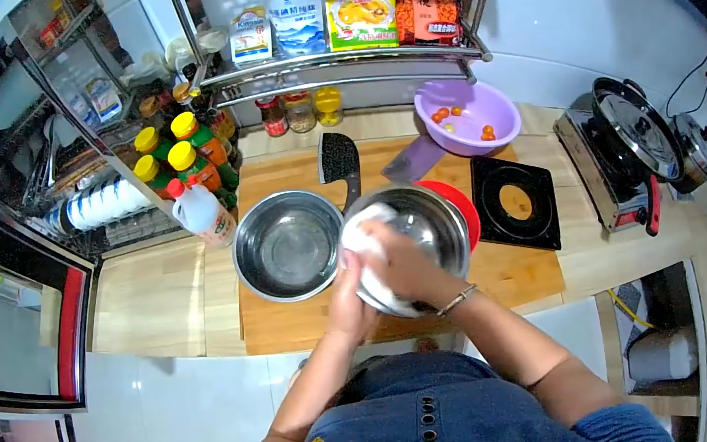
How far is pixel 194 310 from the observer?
597 mm

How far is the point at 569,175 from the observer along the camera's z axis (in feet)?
2.363

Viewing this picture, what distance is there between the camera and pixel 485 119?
0.748 meters

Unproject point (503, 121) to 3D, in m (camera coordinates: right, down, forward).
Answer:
(0.405, -0.283, 0.736)

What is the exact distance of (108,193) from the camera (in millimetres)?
527

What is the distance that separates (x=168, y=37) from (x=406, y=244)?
0.646 metres

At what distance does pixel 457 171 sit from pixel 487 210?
0.130 metres

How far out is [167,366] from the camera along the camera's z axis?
132.4cm

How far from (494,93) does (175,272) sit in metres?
0.942

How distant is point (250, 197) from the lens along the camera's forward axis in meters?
0.703

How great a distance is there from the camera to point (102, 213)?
548 millimetres

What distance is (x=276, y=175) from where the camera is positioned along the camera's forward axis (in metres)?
0.729

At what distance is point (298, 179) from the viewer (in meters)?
0.734

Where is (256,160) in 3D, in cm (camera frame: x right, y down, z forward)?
(-24.6, -15.5, 73.5)

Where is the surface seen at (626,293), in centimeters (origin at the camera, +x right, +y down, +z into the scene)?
(151.4, 36.3, 114.7)

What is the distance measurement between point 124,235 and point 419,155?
0.841 metres

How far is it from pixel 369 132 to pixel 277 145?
0.243 m
